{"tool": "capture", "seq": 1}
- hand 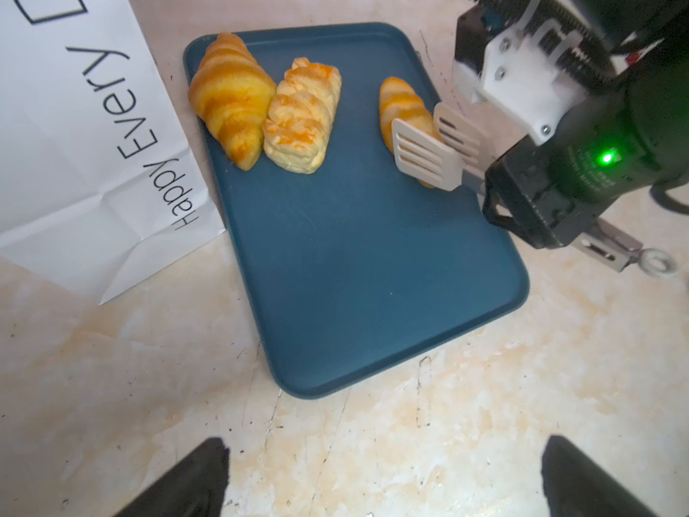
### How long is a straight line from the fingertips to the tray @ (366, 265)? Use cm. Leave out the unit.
23.0

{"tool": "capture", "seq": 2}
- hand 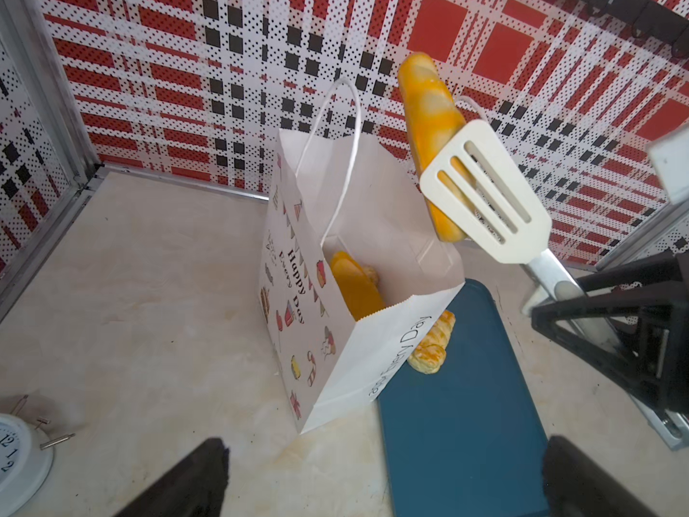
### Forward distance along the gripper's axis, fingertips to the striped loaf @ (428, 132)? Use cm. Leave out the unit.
16.7

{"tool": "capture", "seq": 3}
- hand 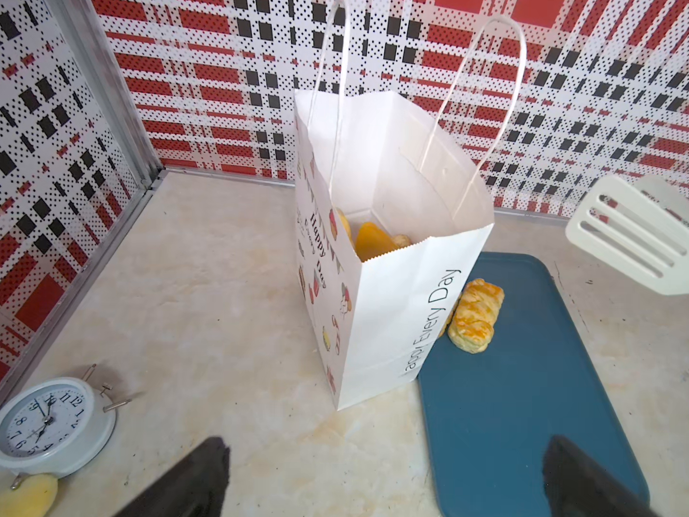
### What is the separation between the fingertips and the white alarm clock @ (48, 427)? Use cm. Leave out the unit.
41.6

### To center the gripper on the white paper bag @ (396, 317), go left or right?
right

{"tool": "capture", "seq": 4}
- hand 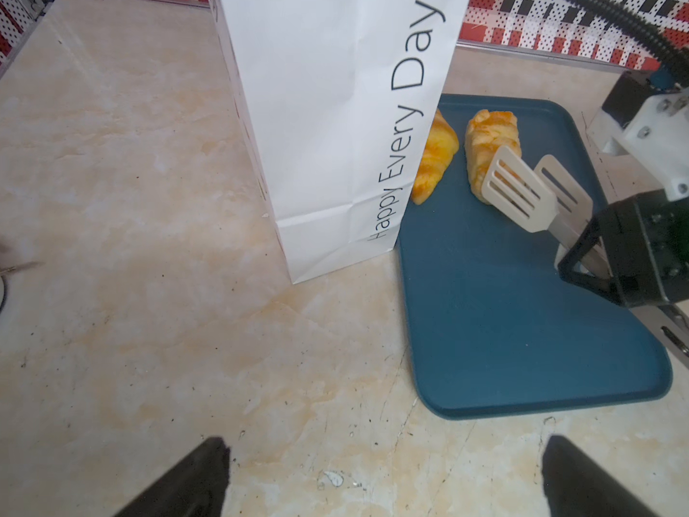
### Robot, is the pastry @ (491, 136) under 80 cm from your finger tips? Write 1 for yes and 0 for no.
1

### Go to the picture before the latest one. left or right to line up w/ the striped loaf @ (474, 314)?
right

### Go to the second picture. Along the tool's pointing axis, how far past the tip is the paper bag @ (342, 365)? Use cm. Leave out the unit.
15.3

